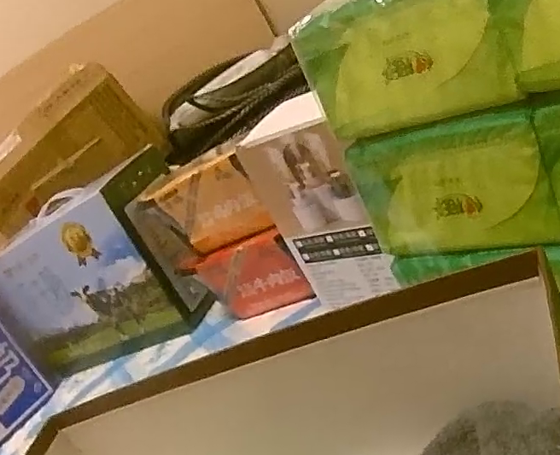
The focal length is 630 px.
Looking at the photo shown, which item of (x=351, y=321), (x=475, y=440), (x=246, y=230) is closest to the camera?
(x=475, y=440)

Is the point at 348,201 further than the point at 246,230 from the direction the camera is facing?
No

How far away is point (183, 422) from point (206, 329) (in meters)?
0.353

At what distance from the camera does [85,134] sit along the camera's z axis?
140.5 cm

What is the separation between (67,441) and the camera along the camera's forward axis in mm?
416

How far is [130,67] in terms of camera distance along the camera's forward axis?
5.362 ft

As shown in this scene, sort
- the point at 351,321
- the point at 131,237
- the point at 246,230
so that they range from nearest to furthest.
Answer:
the point at 351,321 → the point at 246,230 → the point at 131,237

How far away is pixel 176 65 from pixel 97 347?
41.12 inches

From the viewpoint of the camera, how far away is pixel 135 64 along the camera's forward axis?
1637mm

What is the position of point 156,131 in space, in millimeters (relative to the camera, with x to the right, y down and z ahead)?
(-291, -232, 1474)

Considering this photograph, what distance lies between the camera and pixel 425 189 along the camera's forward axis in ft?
1.247

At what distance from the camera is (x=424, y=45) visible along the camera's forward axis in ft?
1.105

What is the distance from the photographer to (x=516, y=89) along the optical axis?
1.021 ft

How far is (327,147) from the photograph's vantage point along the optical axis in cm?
45.9

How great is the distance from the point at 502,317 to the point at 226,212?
0.386m

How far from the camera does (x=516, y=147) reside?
0.326 m

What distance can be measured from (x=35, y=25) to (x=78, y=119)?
0.393m

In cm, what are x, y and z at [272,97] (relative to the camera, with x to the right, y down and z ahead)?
(-2.1, -26.0, 126.7)

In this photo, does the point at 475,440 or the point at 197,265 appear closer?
the point at 475,440

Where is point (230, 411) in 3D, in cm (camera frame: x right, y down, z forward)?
(-3.1, 10.5, 36.2)

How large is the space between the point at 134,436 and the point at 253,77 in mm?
1071

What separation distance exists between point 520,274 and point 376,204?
147 millimetres

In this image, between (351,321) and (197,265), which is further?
(197,265)
